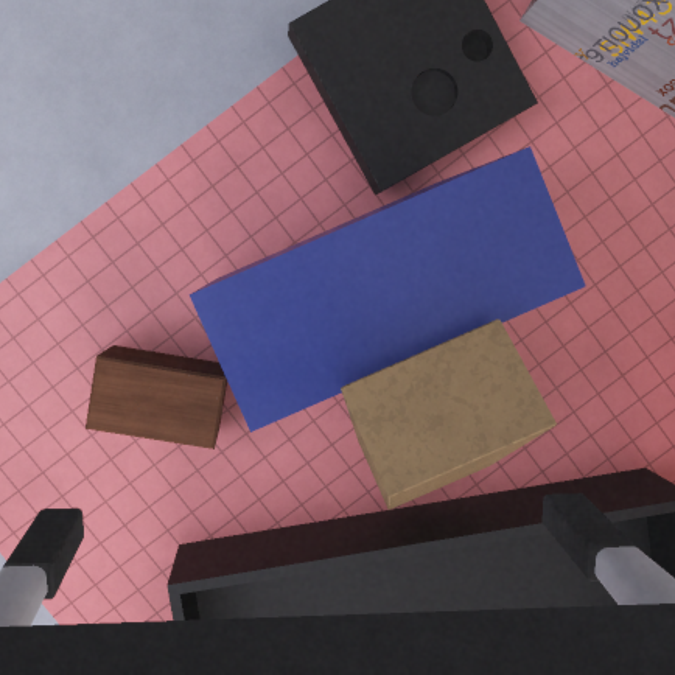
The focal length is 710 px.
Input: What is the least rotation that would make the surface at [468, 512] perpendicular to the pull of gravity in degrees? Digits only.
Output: 90
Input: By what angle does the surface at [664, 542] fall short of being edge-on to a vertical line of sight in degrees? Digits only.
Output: 0
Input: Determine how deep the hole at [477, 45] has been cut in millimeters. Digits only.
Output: 8
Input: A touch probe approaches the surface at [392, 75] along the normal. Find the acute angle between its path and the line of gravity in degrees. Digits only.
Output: 0
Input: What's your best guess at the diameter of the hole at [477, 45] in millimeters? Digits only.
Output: 13
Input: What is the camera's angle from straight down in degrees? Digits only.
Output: 9
